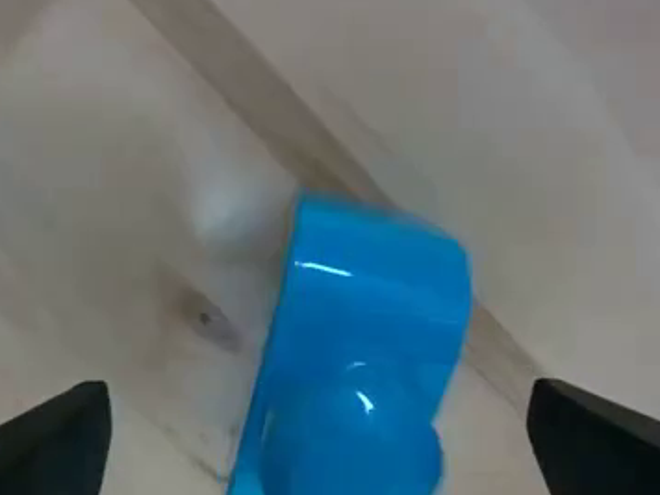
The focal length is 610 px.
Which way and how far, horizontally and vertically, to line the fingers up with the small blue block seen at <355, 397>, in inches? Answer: right: 0.0 / up: 0.5
